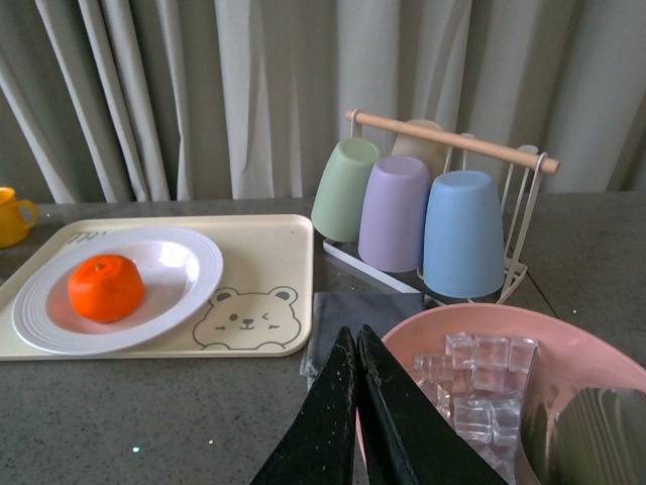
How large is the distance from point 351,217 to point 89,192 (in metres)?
0.50

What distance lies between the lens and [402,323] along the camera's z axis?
29.5 centimetres

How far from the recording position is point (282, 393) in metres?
0.36

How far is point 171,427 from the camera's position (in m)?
0.33

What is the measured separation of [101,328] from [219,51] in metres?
0.40

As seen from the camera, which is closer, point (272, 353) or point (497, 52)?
point (272, 353)

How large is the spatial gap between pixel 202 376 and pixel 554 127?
654 millimetres

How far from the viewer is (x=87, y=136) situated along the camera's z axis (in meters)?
0.61

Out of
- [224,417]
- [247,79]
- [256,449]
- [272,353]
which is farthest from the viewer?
[247,79]

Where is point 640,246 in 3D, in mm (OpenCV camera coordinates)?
(437, -2, 548)

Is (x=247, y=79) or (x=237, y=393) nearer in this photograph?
(x=237, y=393)

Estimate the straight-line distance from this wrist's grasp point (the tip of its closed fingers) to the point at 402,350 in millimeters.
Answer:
216

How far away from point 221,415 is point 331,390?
1.003ft

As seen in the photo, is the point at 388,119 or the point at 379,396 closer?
the point at 379,396

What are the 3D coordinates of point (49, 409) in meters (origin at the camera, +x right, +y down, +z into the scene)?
(-0.240, 0.143, 0.349)

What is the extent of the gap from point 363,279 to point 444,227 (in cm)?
15.5

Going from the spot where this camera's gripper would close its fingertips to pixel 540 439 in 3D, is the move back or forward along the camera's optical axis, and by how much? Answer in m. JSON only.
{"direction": "forward", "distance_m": 0.124}

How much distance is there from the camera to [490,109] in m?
0.59

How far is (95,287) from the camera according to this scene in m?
0.40

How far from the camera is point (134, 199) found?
2.280 feet

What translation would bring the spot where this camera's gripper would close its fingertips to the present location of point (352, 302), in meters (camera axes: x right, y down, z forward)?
(0.024, 0.037, 0.336)

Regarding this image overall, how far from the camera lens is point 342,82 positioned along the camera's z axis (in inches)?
22.96

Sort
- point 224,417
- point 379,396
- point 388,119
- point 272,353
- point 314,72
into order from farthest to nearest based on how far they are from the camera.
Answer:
point 314,72 > point 388,119 > point 272,353 > point 224,417 > point 379,396

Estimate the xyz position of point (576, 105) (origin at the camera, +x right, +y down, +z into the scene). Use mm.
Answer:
(395, -220, 619)

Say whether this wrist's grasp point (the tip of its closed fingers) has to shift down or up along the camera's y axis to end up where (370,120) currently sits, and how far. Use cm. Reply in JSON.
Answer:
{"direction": "up", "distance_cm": 17.2}

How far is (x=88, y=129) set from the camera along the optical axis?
0.60 m

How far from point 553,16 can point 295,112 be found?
1.255ft
